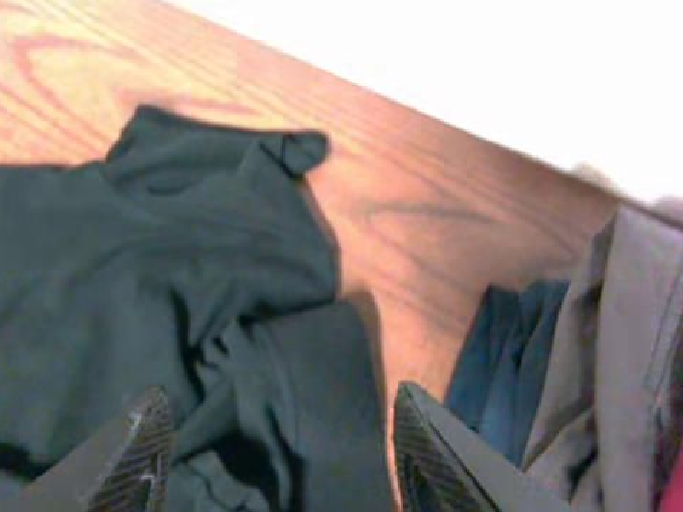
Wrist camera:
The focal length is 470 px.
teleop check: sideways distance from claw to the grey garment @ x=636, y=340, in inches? right 7.0 in
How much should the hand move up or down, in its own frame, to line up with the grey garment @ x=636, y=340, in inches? down 2.6 in
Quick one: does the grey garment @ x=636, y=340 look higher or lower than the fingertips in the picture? higher
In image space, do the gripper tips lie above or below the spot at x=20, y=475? above
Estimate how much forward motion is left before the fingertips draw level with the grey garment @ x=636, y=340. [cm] 12.1 cm
